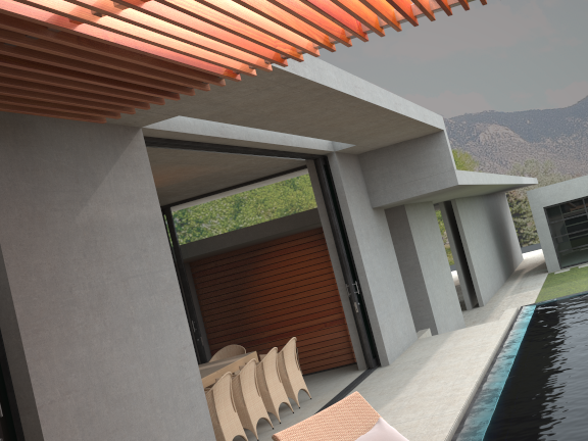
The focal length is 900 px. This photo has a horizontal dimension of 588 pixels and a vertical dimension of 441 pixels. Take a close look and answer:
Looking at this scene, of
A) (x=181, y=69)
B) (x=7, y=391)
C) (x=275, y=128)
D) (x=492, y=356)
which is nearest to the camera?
(x=181, y=69)

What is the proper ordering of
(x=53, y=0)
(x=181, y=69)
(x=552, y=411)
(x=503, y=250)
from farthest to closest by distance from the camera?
(x=503, y=250), (x=552, y=411), (x=181, y=69), (x=53, y=0)

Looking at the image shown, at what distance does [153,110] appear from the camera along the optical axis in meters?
7.22

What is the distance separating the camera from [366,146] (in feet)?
45.9

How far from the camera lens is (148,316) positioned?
7140mm

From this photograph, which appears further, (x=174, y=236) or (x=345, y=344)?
(x=345, y=344)

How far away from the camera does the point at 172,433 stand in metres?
7.05

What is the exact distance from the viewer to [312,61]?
7.72 m

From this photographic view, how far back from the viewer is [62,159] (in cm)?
655

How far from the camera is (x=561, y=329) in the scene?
12291 millimetres

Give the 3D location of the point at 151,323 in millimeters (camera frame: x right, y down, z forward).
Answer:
(-1083, 780, 7162)

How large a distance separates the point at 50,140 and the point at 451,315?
13.9 m

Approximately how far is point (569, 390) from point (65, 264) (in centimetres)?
489

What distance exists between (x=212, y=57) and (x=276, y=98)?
276 centimetres

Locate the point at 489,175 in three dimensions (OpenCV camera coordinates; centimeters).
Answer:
(428, -99, 1946)

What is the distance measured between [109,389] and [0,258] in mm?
1279

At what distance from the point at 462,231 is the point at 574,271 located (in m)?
5.50

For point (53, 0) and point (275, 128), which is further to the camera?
point (275, 128)

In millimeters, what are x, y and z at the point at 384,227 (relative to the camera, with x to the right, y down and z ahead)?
(1544, 112, 15375)

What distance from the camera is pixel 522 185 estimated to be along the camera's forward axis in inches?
1239

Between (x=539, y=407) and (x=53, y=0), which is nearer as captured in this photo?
(x=53, y=0)

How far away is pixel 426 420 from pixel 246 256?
1021cm

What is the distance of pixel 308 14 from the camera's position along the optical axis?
4.83 metres
